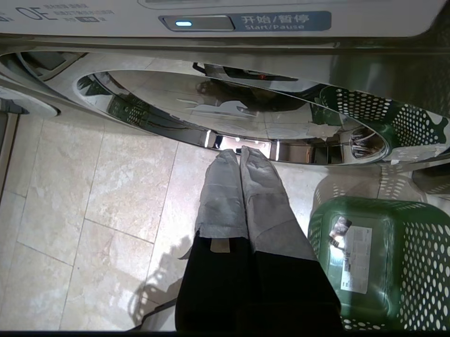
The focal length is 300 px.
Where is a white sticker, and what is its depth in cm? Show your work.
Pixel: (356, 249)
Edge pixels: (353, 291), (359, 226)
Size in the image = sqrt((359 - 353)^2 + (291 - 226)^2) = 65 px
Actual size ≈ 19.2 cm
Distance = focal length * actual size / size in the image = 300 * 19.2 / 65 = 88.6 cm
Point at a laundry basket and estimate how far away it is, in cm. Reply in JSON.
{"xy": [392, 262], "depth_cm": 84.3}
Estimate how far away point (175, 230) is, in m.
1.094
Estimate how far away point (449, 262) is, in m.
0.578
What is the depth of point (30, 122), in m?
1.377
